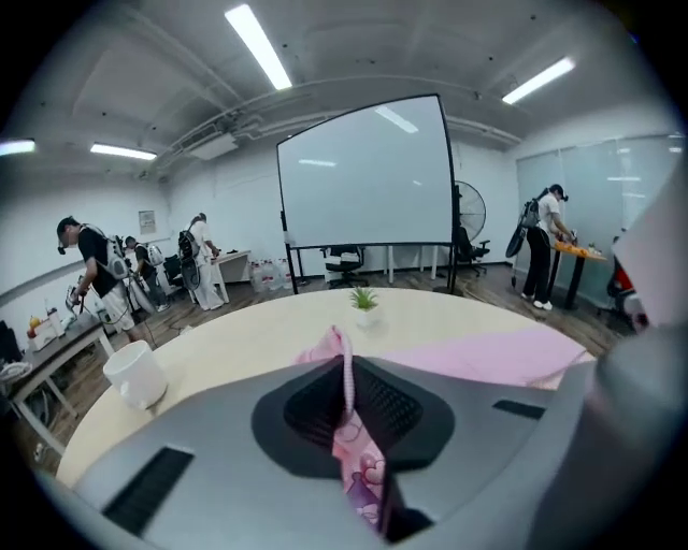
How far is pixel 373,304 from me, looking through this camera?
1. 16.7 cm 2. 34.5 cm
2
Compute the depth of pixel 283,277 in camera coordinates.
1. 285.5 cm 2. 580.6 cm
1
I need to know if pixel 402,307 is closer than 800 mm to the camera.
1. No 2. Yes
2
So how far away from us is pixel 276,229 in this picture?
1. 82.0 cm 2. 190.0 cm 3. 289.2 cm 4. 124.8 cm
3
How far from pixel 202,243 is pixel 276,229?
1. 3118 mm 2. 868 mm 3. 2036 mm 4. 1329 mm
4
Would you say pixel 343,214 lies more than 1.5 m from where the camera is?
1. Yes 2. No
2
